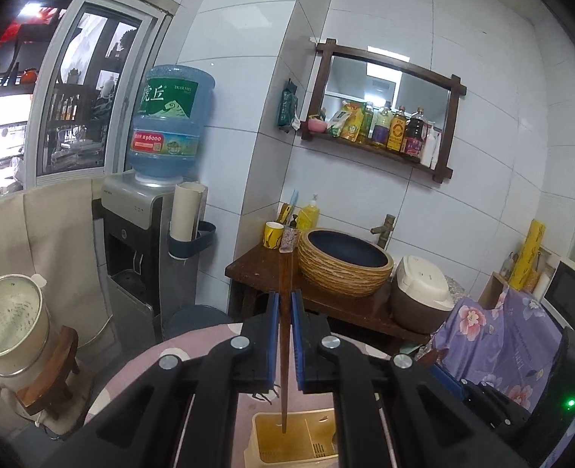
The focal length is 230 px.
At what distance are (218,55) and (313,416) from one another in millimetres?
1086

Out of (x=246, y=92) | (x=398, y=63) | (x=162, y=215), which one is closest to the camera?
(x=162, y=215)

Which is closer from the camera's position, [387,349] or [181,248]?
[181,248]

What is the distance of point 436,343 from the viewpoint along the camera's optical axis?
630mm

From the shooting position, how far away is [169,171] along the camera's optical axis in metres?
0.674

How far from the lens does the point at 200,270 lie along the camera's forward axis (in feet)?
3.096

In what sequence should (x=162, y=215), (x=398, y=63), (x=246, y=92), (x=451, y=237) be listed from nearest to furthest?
(x=162, y=215) → (x=246, y=92) → (x=398, y=63) → (x=451, y=237)

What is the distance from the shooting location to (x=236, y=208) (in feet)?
2.693

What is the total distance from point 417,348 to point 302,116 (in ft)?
3.695

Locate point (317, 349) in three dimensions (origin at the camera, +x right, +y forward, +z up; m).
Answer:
(0.011, 0.076, -0.042)

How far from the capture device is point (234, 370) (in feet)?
0.214

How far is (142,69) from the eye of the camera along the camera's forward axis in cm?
61.4

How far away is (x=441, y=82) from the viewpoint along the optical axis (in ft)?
2.445

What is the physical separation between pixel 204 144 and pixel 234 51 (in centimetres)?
39.6

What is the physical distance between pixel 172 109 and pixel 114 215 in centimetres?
41.1

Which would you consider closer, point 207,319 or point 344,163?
point 207,319

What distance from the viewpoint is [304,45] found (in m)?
0.773

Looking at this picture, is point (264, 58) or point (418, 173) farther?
point (418, 173)

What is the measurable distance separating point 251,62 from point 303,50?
0.997 ft

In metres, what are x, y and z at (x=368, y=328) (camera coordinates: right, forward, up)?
(0.273, 0.700, -0.315)

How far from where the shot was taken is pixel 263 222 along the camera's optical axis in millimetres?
1048

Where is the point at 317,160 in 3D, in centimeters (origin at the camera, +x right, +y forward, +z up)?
(14.4, 108.2, 35.6)

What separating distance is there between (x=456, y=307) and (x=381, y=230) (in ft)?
1.537
